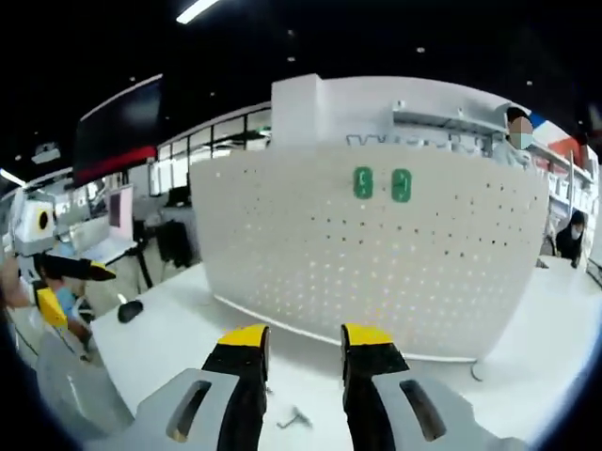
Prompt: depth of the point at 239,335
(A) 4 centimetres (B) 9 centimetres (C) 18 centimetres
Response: B

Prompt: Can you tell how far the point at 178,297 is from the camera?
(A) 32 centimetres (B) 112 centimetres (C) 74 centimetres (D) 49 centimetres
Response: D

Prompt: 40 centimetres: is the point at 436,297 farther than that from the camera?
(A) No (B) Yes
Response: A

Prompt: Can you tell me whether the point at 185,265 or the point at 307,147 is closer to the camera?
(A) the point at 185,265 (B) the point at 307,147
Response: B

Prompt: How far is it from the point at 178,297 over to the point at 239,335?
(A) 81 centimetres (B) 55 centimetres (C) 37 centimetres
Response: B

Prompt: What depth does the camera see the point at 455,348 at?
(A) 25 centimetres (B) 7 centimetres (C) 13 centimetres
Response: A

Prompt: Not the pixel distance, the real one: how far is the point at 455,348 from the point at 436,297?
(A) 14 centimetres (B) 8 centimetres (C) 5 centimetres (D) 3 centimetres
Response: A

